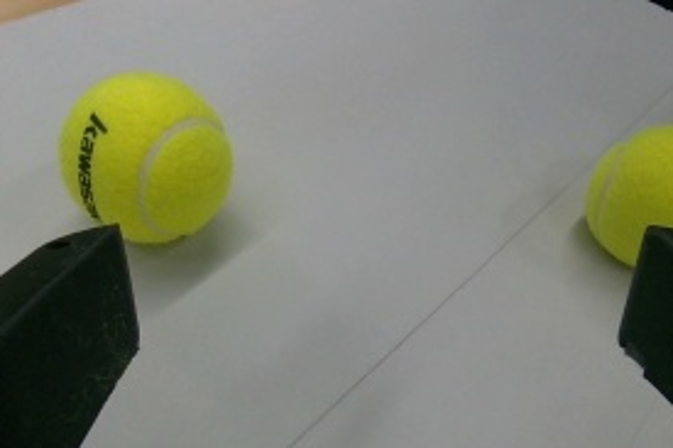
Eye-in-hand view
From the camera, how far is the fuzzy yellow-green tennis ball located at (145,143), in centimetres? 18.5 centimetres
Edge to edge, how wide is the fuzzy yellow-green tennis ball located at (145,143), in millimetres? 61 millimetres
